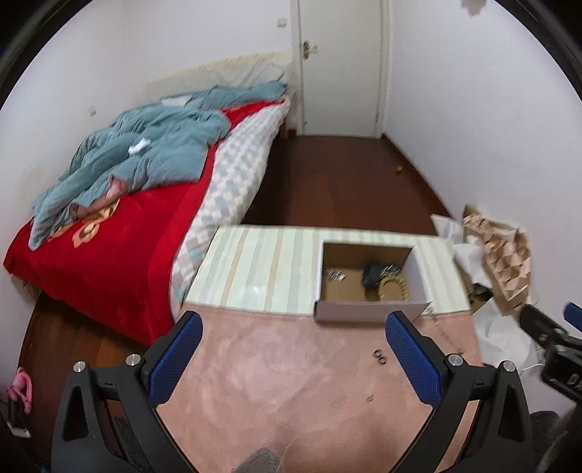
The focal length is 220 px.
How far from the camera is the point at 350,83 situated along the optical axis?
170.9 cm

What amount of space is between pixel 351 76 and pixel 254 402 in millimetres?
2426

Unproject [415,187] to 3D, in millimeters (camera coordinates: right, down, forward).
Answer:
(920, -448, 1449)

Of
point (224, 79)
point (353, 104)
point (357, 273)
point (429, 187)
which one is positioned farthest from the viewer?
point (353, 104)

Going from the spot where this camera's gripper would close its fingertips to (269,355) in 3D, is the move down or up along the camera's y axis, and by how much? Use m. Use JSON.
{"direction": "down", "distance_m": 0.133}

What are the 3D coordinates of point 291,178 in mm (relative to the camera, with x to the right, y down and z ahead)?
(-8, -483, 1531)

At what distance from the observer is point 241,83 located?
163.0cm

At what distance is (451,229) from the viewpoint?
0.809 meters

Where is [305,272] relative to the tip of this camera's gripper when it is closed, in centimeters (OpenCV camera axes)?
(2.4, 1.4, 29.5)

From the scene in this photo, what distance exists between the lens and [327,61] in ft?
5.105

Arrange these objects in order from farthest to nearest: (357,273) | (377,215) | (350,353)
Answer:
1. (377,215)
2. (357,273)
3. (350,353)

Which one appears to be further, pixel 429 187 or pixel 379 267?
pixel 429 187

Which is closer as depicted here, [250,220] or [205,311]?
[205,311]

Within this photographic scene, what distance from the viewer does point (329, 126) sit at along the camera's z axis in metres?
2.098

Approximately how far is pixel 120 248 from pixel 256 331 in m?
0.366

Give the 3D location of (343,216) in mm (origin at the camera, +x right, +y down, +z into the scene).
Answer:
(286, -171, 1225)

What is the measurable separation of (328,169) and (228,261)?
54.17 inches

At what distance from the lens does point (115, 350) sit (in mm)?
674

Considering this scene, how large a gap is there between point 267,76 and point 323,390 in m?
2.209

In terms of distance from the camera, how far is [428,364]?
64 mm

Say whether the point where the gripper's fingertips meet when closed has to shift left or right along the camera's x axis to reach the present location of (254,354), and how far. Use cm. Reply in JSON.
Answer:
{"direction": "left", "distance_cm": 6.0}

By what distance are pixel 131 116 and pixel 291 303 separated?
50.77 inches

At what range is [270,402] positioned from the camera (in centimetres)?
26.4

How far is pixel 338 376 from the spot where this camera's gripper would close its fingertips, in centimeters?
23.3

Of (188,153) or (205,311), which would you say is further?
(188,153)

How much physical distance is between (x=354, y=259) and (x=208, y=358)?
30.9cm

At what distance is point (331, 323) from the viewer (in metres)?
0.350
